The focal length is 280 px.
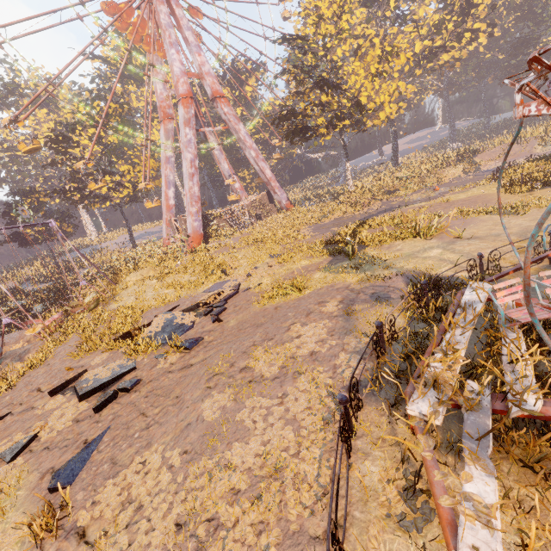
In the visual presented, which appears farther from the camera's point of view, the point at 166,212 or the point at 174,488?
the point at 166,212

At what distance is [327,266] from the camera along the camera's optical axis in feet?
40.0

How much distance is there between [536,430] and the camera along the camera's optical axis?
3.40 metres

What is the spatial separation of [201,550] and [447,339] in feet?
14.3

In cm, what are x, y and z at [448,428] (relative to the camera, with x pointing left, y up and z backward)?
(-242, -215, -387)

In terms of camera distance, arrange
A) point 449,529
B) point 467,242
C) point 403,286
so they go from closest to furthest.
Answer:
1. point 449,529
2. point 403,286
3. point 467,242

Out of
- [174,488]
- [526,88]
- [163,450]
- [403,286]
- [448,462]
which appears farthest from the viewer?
[403,286]

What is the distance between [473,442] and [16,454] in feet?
29.5

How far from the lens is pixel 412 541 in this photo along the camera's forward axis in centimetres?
281

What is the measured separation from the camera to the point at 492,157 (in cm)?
3128

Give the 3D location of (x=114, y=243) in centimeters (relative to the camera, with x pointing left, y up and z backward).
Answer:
(2898, 583, -4972)

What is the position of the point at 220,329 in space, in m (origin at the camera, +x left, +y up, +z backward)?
(1.93, -1.90, -9.70)

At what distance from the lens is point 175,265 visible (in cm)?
2167

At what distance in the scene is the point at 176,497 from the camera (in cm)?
399

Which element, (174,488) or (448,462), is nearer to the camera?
(448,462)

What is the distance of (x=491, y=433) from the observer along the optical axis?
290cm

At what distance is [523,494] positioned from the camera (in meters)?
2.94

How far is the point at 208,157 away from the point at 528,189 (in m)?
57.5

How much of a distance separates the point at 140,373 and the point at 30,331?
4.14 meters

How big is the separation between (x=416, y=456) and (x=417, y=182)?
3550 cm

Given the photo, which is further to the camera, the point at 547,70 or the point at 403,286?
the point at 403,286

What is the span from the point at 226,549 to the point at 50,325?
691 inches

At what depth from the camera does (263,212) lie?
3844 centimetres
